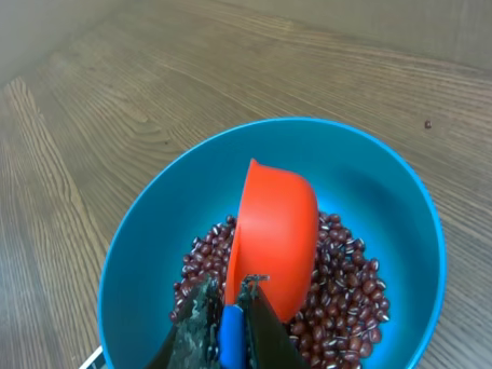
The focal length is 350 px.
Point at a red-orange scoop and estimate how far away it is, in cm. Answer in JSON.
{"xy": [276, 232], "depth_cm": 11.6}
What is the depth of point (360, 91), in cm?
36.7
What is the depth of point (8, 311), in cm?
33.2
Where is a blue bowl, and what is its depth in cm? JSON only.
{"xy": [367, 185], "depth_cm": 19.9}
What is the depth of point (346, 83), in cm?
38.2
